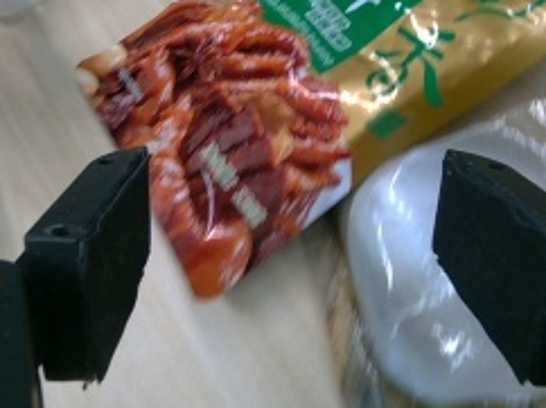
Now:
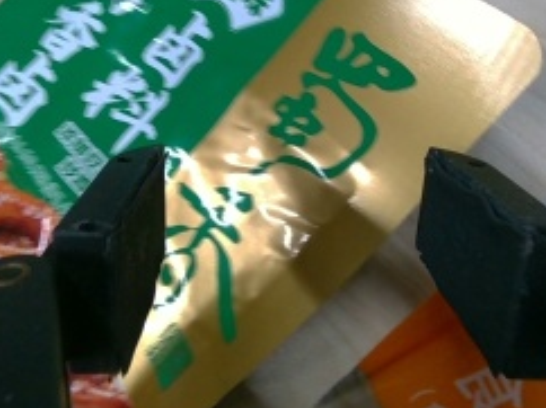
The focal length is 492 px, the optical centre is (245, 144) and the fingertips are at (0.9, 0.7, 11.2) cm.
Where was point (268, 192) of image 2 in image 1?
[467, 28]
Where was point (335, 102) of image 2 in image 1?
out of view
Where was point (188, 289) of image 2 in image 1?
[400, 86]
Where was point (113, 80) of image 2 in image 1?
out of view
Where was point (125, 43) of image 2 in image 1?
out of view
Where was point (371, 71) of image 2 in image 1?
out of view
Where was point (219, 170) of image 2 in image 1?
[430, 19]
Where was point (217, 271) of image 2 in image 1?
[424, 75]
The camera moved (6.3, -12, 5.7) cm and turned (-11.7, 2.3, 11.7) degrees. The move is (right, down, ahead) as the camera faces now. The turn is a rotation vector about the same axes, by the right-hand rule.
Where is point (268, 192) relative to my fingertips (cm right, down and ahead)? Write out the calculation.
Match in image 1: (467, 28)
Lens distortion: small
Corrected for the turn = (467, 28) rotated by (11.7, -2.3, -11.7) degrees = (420, -126)
Disparity in y = -126 - 192 = -318 px
Pixels from centre = -126 - 144 = -270 px
Depth = (focal length * move down - pixels from centre * move ahead) / disparity = (492 * (-12) - (-270) * 5.7) / (-318) = (-5904 - (-1539)) / (-318) = -4365 / (-318) = 13.7 cm
Right of the camera = (x - centre x) * depth / focal length = (268 - 245) * 13.7 / 492 = 0.6 cm
Down from the camera = (y - centre y) * depth / focal length = (192 - 144) * 13.7 / 492 = 1.3 cm
From the fingertips = (right, down, depth) - fingertips = (0.6, 1.3, 13.7) - (0.9, 0.7, 11.2) = (-0.3, 0.6, 2.5) cm
If I closed now, would that point be between the fingertips? no
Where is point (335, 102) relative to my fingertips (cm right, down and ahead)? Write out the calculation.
Match in image 1: out of view, so can't triangulate
Estimated depth ≈ 13.3 cm
Right of the camera = (x - centre x) * depth / focal length = (335 - 245) * 13.3 / 492 = 2.4 cm
Down from the camera = (y - centre y) * depth / focal length = (102 - 144) * 13.3 / 492 = -1.1 cm
From the fingertips = (right, down, depth) - fingertips = (2.4, -1.1, 13.3) - (0.9, 0.7, 11.2) = (1.5, -1.8, 2.1) cm
If I closed now, would that point be between the fingertips? no
